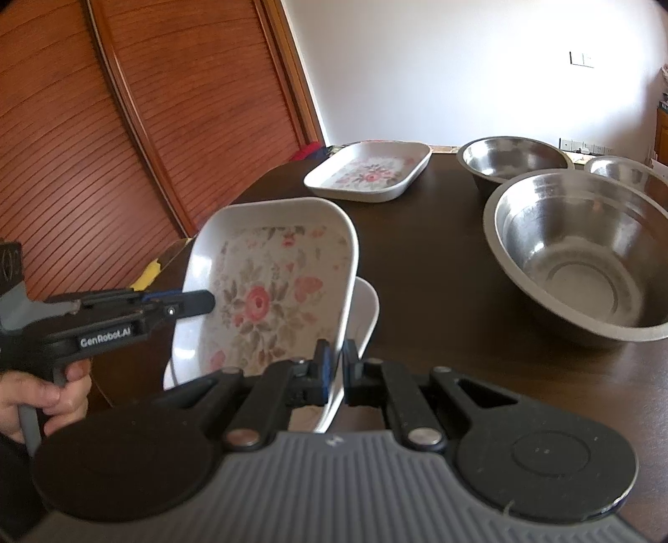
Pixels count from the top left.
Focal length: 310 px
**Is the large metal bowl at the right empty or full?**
Empty

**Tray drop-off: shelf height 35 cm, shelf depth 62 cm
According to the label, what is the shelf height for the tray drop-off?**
The shelf height for the tray drop-off is 35 cm.

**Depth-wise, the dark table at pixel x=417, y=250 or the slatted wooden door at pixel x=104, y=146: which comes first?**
The dark table

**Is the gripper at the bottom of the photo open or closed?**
Nearly closed, on a tray

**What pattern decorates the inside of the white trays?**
Pink flowers with grey leaves

